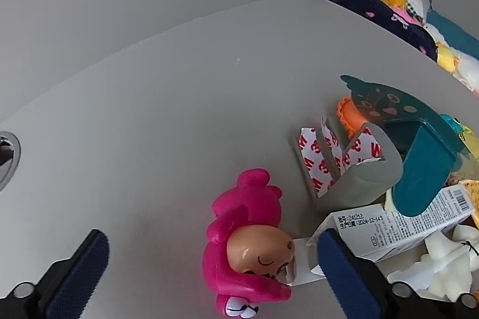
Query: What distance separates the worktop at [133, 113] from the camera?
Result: 19.0 centimeters
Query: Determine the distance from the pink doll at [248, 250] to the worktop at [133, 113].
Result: 13.4 centimeters
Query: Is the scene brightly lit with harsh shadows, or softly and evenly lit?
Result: softly and evenly lit
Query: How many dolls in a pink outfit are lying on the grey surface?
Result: There is one doll in a pink outfit.
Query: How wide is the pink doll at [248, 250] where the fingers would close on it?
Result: 3.5 centimeters
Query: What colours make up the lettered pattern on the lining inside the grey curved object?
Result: red and white
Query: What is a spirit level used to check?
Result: It is used to check whether a surface is perfectly horizontal or vertical.
